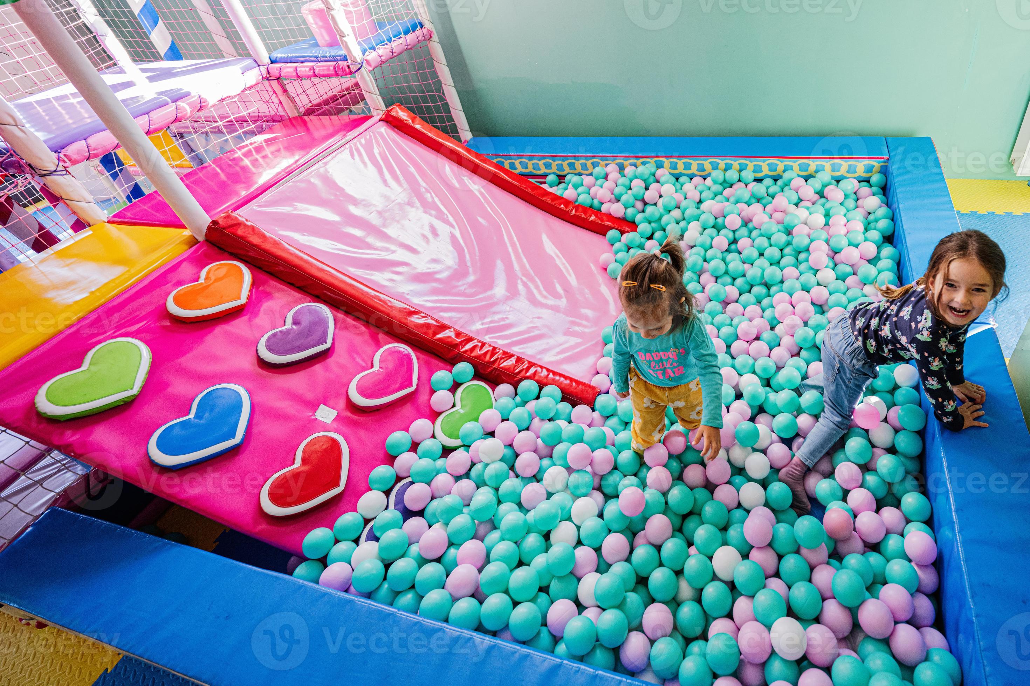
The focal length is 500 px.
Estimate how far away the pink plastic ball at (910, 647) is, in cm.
111.4
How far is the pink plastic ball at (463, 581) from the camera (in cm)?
135.9
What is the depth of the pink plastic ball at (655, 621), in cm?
123.7
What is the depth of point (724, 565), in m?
1.303
